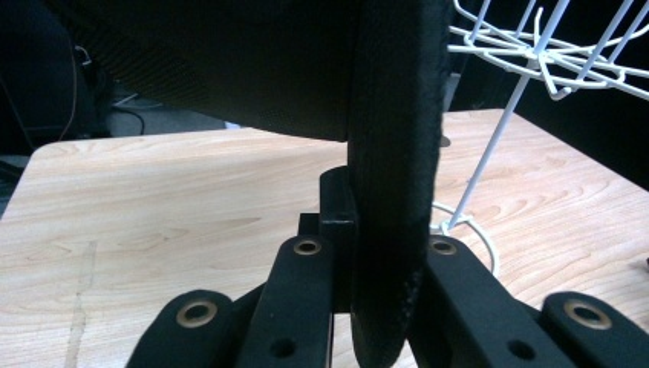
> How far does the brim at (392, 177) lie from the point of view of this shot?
57 millimetres.
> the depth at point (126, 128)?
1500 millimetres.
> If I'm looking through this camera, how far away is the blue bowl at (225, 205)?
Blue bowl not visible.
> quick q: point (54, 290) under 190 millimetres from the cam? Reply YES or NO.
NO.
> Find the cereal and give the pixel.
Not found.
